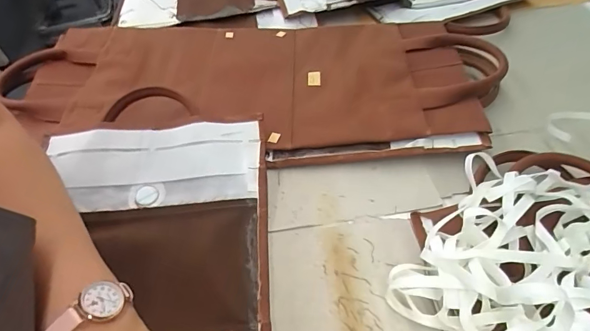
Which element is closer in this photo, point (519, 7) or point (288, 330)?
point (288, 330)

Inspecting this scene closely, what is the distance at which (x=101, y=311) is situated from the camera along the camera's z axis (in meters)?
0.27

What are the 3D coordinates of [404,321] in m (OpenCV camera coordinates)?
(0.086, 0.122, 0.304)

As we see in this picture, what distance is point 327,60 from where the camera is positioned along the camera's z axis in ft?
1.60

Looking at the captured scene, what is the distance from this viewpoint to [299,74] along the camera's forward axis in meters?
0.48

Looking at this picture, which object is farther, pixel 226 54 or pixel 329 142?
pixel 226 54

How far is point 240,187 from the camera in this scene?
0.38 metres

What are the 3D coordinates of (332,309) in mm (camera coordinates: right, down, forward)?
(31, 116, 315)

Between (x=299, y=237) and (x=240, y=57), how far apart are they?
0.28m

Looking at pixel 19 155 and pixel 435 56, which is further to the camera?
pixel 435 56

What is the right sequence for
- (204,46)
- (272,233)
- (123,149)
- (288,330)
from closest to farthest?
1. (288,330)
2. (272,233)
3. (123,149)
4. (204,46)

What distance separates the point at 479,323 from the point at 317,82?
320mm

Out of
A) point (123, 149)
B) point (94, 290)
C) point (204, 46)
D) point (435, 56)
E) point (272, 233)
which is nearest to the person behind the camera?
point (94, 290)

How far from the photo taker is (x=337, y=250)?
0.35 metres

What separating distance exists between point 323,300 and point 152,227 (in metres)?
0.17

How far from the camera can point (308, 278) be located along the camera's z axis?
0.33 metres

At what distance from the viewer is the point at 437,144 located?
1.293ft

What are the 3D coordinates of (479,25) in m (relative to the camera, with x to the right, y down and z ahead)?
(0.257, -0.194, 0.525)

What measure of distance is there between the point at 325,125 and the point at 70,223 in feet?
0.82

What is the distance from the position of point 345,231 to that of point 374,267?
43 millimetres

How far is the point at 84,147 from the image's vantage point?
40.5cm

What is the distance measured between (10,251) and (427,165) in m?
0.34

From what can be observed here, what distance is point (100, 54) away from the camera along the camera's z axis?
52.3 centimetres
